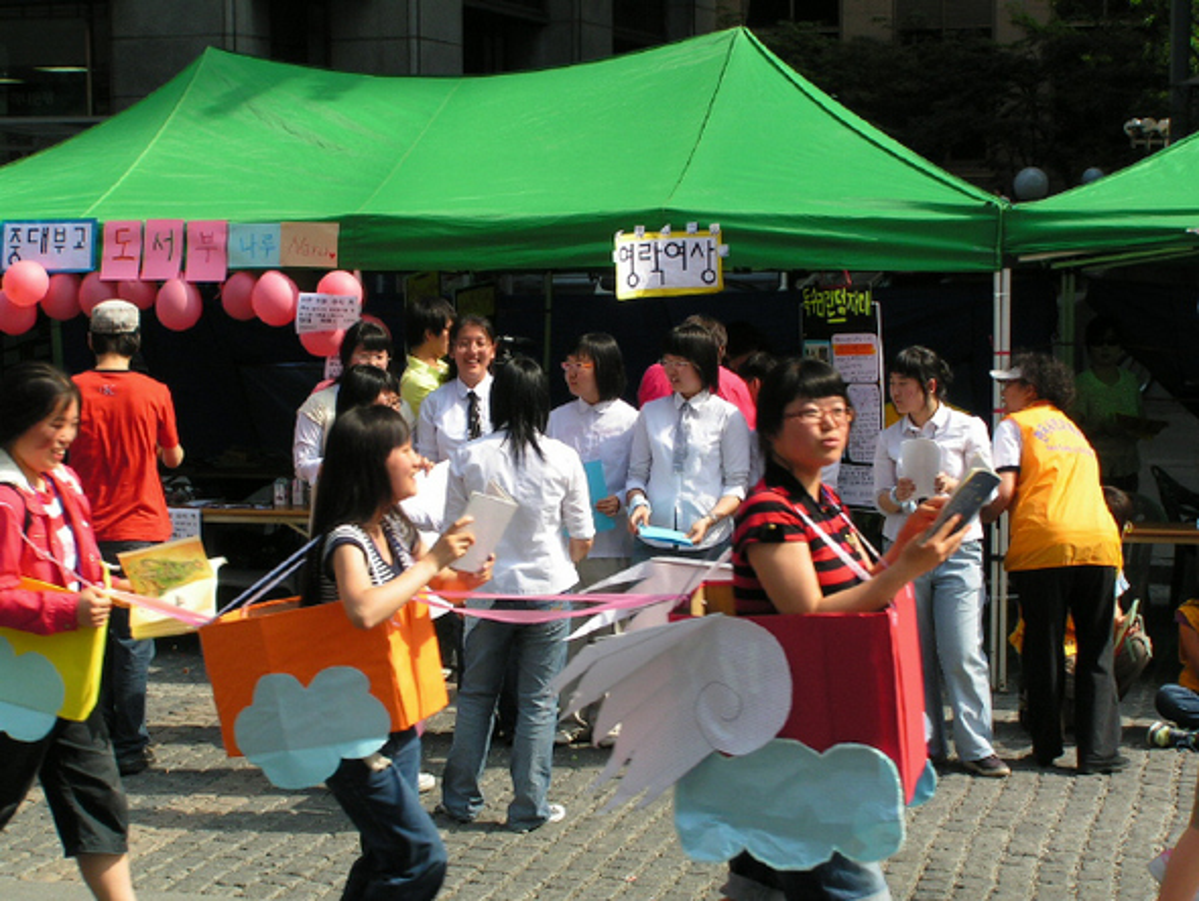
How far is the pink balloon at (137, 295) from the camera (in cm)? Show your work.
Endpoints: (116, 290), (157, 290)
Real size ≈ 23.0 cm
Size in the image = 157 - 116 = 41 px
Focal length ≈ 1520 px
Distance = focal length × real size / size in the image = 1520 × 23.0 / 41 = 852.7 cm
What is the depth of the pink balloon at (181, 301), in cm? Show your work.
Endpoints: (180, 278), (180, 331)
Real size ≈ 29.4 cm
Size in the image = 331 - 278 = 53 px
Distance = focal length × real size / size in the image = 1520 × 29.4 / 53 = 843.2 cm
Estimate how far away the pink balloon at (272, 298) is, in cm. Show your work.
Endpoints: (274, 270), (274, 326)
Real size ≈ 30.7 cm
Size in the image = 326 - 270 = 56 px
Distance = focal length × real size / size in the image = 1520 × 30.7 / 56 = 833.3 cm
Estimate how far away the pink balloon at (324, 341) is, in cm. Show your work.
Endpoints: (298, 336), (345, 332)
Real size ≈ 24.7 cm
Size in the image = √((345 - 298)² + (336 - 332)²) = 47 px
Distance = focal length × real size / size in the image = 1520 × 24.7 / 47 = 798.8 cm
